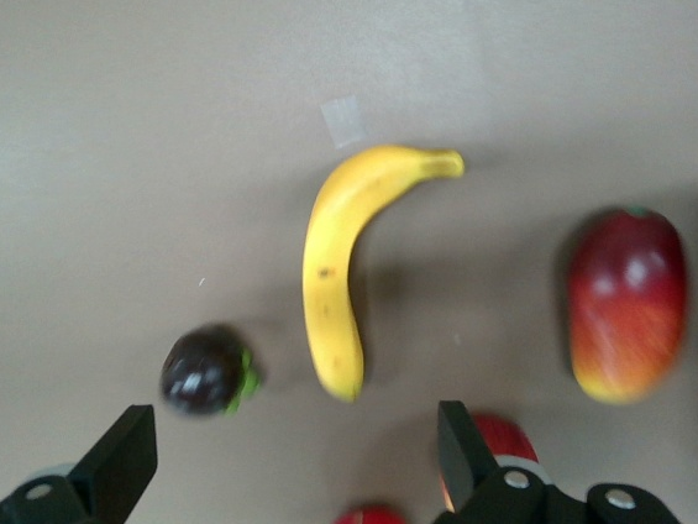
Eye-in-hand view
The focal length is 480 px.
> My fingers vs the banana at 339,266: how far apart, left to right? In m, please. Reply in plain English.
To line the gripper up with the banana at 339,266, it needs to move 0.016 m to the right.
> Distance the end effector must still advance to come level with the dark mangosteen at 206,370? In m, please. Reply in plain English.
The remaining forward travel before the fingers are even with the dark mangosteen at 206,370 is 0.164 m.
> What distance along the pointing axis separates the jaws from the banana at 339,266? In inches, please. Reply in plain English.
The forward distance from the fingertips along the gripper's axis to the banana at 339,266 is 5.8 in.
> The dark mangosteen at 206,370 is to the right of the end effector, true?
No.
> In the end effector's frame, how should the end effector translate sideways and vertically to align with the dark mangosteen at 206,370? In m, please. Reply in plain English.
To center the dark mangosteen at 206,370 on the tool axis, the gripper moves 0.076 m to the left and 0.048 m down.
